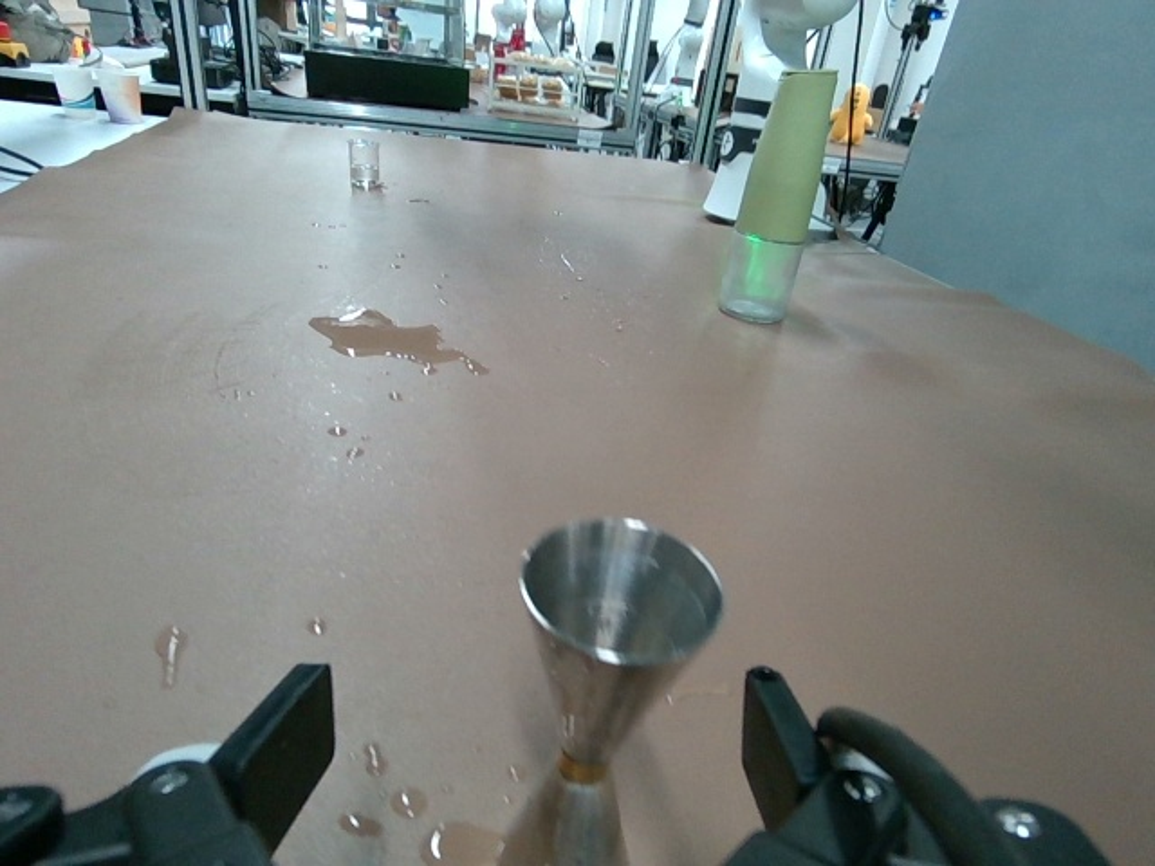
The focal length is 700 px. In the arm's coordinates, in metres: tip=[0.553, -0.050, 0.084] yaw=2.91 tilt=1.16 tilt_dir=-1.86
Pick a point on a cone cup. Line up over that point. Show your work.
Cone cup: pixel (619, 623)
Where the gripper would land: (539, 704)
Gap right in the image ≈ 0.020 m
Gap up in the image ≈ 0.021 m
Image right, in the arm's axes = (cos(yaw), sin(yaw)) = (cos(2.91), sin(2.91)) = (-0.973, 0.230)
Image up, in the arm's axes = (-sin(yaw), cos(yaw)) = (-0.230, -0.973)
Move = gap right * image right + gap up * image up = 0.020 * (-0.973, 0.230) + 0.021 * (-0.230, -0.973) = (-0.024, -0.016) m
New position = tip + move = (0.553, -0.050) + (-0.024, -0.016) = (0.529, -0.066) m
Distance to move = sqrt((-0.024)^2 + (-0.016)^2) = 0.029 m
Lined up already (within 0.02 m)? 0.029 >= 0.02, so no
